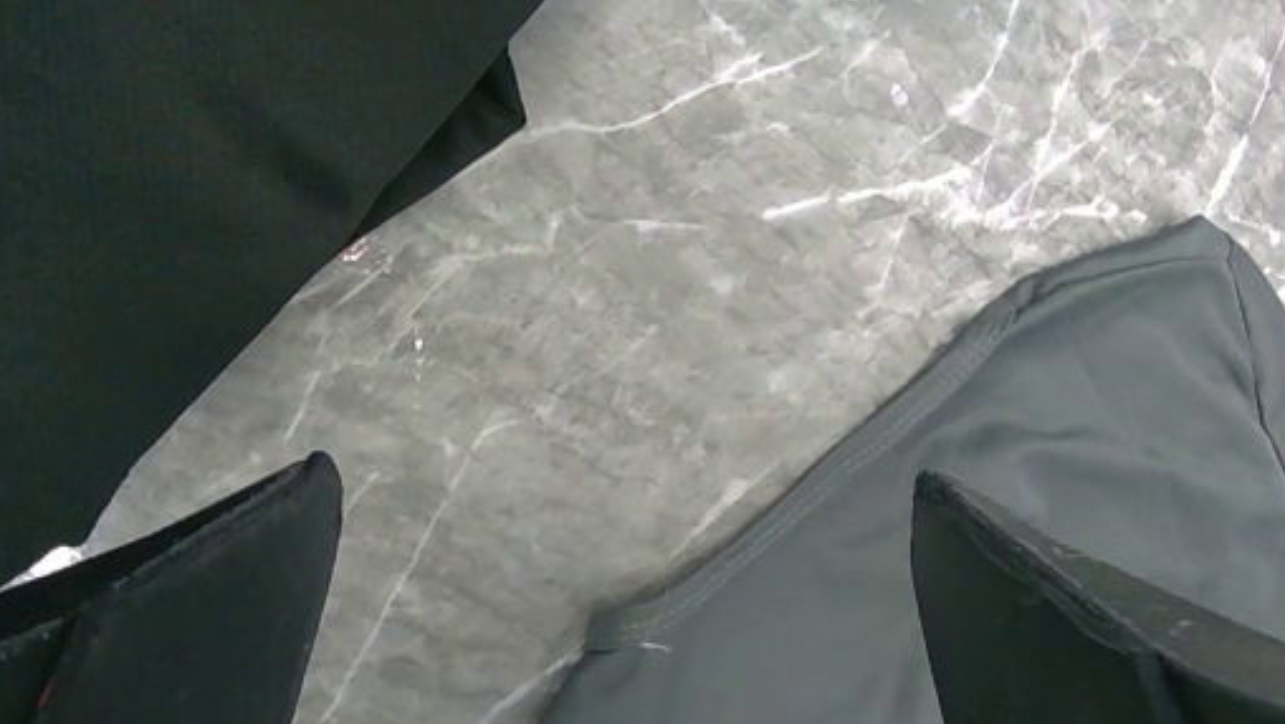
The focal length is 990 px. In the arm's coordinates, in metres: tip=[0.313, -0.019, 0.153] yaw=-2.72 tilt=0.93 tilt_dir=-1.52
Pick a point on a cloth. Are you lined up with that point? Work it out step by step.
Cloth: pixel (190, 8)
Where the gripper would land, going straight down: (423, 416)
Error right in the picture ≈ -0.059 m
Error up in the picture ≈ 0.075 m
Picture right, in the arm's axes = (cos(yaw), sin(yaw)) = (cos(-2.72), sin(-2.72)) = (-0.912, -0.409)
Picture up, in the arm's axes = (-sin(yaw), cos(yaw)) = (0.409, -0.912)
Move = error right × picture right + error up × picture up = -0.059 × (-0.912, -0.409) + 0.075 × (0.409, -0.912) = (0.084, -0.044) m
Goal = tip + move = (0.313, -0.019) + (0.084, -0.044) = (0.397, -0.063) m
Distance to move = √(0.084² + (-0.044)²) = 0.095 m
Lined up (within 0.02 m)? 0.095 ≥ 0.02, so no
